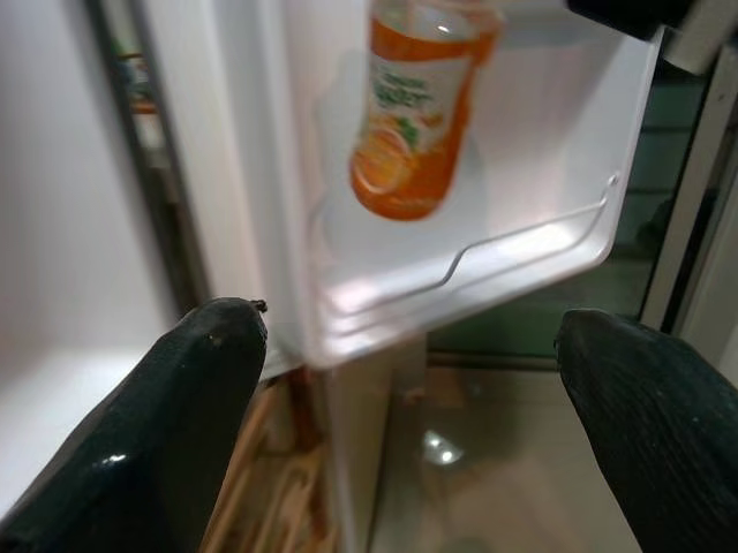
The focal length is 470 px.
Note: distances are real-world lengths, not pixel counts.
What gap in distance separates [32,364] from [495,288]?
1.199 ft

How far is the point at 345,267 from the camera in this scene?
335 mm

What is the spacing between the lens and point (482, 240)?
38.3 centimetres

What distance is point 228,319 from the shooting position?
83 millimetres

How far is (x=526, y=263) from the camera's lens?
0.391 metres

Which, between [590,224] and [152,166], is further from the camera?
[590,224]

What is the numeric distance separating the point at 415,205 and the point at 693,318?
106.4cm

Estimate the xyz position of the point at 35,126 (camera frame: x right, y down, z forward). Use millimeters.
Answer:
(-196, -87, 264)

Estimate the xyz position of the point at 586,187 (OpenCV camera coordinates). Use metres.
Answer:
(0.172, -0.074, 0.381)

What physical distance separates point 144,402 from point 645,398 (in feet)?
0.230

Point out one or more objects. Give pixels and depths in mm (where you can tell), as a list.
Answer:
- shelf rail (458, 260): 370 mm
- bottle (418, 115)

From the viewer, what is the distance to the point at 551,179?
37.5 centimetres

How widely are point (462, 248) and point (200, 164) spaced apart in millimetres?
211

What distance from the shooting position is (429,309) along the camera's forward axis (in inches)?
13.65

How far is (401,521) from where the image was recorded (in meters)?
0.919

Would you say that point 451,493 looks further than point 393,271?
Yes

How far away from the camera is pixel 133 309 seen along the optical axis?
329 mm

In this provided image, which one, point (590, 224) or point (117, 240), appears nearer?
point (117, 240)
